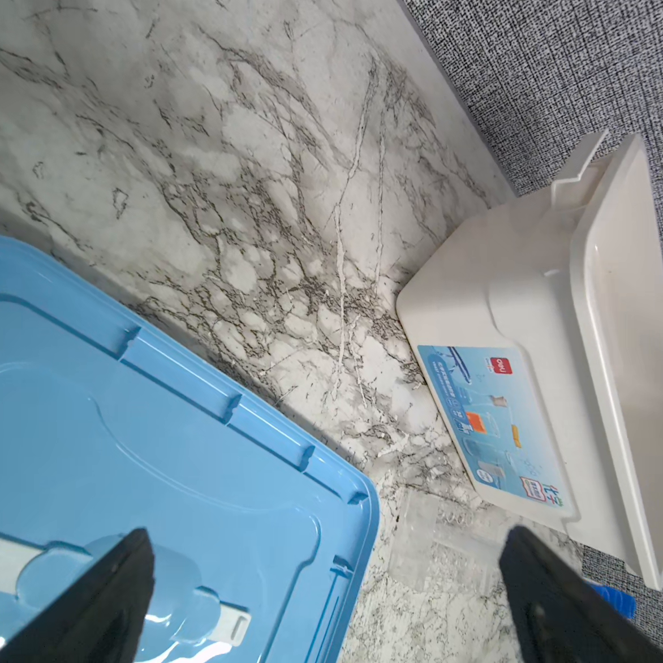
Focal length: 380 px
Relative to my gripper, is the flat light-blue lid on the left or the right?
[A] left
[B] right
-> A
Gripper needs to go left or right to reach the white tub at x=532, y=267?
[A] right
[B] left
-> A
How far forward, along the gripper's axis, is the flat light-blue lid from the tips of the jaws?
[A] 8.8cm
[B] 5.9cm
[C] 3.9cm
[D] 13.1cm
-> A
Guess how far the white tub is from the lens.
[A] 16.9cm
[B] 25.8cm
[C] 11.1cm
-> B
